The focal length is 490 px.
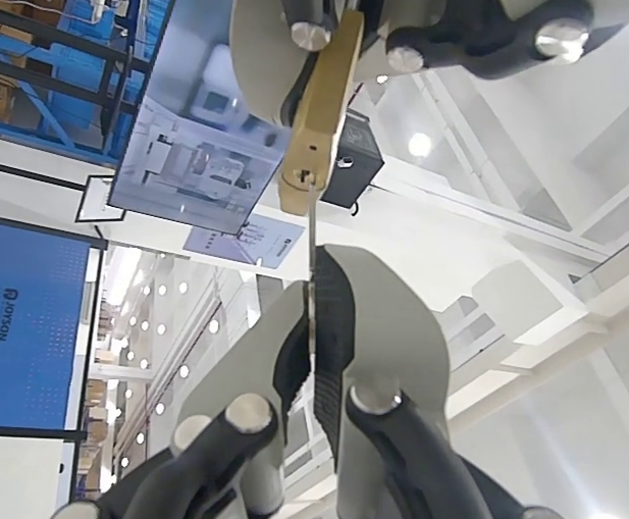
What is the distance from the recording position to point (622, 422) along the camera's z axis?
158.16 inches

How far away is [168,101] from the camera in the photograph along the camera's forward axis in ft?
6.980

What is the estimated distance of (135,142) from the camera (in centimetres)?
223.0

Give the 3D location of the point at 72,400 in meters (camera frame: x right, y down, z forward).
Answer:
(-1.353, 0.789, 2.638)

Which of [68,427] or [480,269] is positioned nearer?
[68,427]

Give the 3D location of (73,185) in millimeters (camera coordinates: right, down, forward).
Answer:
(-1391, -447, 2775)

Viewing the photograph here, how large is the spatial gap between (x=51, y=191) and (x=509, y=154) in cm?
417.2

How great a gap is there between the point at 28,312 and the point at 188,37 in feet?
6.159

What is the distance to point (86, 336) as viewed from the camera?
2.862 m

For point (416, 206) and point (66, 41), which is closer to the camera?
point (66, 41)

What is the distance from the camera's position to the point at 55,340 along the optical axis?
2.767m

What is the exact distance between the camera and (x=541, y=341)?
12.602 feet

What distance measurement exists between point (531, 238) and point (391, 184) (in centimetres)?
128.3

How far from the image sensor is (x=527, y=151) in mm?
4717

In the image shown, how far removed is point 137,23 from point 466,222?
8.645 feet

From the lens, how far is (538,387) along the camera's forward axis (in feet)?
14.951

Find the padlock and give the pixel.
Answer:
(320, 106)

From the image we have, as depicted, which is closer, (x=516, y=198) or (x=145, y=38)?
(x=145, y=38)

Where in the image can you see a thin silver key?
[312,234]
